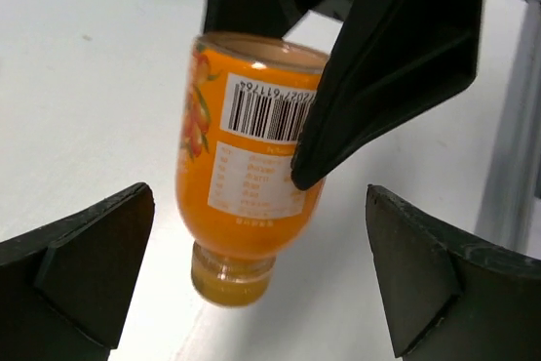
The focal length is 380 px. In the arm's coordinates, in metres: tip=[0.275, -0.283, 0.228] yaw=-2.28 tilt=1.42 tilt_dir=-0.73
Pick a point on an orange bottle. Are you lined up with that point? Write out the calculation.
Orange bottle: at (251, 83)
Going straight down, the gripper lands at: (257, 193)
Offset right in the image ≈ -0.005 m
Offset up in the image ≈ 0.021 m
Image right, in the arm's axes = (cos(yaw), sin(yaw)) = (cos(-2.28), sin(-2.28)) = (-0.651, -0.759)
Image up, in the arm's axes = (-sin(yaw), cos(yaw)) = (0.759, -0.651)
Move = offset right · image right + offset up · image up = -0.005 · (-0.651, -0.759) + 0.021 · (0.759, -0.651) = (0.019, -0.010) m
Goal = tip + move = (0.275, -0.283) + (0.019, -0.010) = (0.294, -0.293) m
Distance to move = √(0.019² + (-0.010)²) = 0.021 m
Lined up (within 0.02 m)? 0.021 ≥ 0.02, so no
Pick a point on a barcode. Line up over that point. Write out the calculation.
Barcode: at (266, 112)
Going straight down, the gripper lands at: (257, 193)
Offset right in the image ≈ 0.000 m
Offset up in the image ≈ 0.015 m
Image right, in the arm's axes = (cos(yaw), sin(yaw)) = (cos(-2.28), sin(-2.28)) = (-0.651, -0.759)
Image up, in the arm's axes = (-sin(yaw), cos(yaw)) = (0.759, -0.651)
Move = offset right · image right + offset up · image up = 0.000 · (-0.651, -0.759) + 0.015 · (0.759, -0.651) = (0.011, -0.010) m
Goal = tip + move = (0.275, -0.283) + (0.011, -0.010) = (0.286, -0.293) m
Distance to move = √(0.011² + (-0.010)²) = 0.015 m
Lined up already (within 0.02 m)? 0.015 < 0.02, so yes
